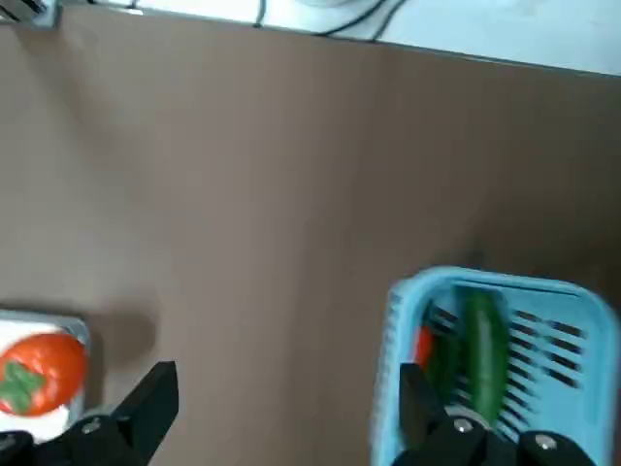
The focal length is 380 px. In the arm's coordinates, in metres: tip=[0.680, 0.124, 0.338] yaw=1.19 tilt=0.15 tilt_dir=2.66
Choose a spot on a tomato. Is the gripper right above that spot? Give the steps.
Tomato: pixel (44, 366)
Going straight down, the gripper lands at: (302, 286)
Error right in the picture ≈ -0.263 m
Error up in the picture ≈ -0.070 m
Picture right, in the arm's axes = (cos(yaw), sin(yaw)) = (cos(1.19), sin(1.19)) = (0.372, 0.928)
Picture up, in the arm's axes = (-sin(yaw), cos(yaw)) = (-0.928, 0.372)
Move = error right × picture right + error up × picture up = -0.263 × (0.372, 0.928) + (-0.070) × (-0.928, 0.372) = (-0.033, -0.270) m
Goal = tip + move = (0.680, 0.124) + (-0.033, -0.270) = (0.647, -0.146) m
Length of the move = √((-0.033)² + (-0.270)²) = 0.272 m
Lined up (within 0.02 m)? 0.272 ≥ 0.02, so no
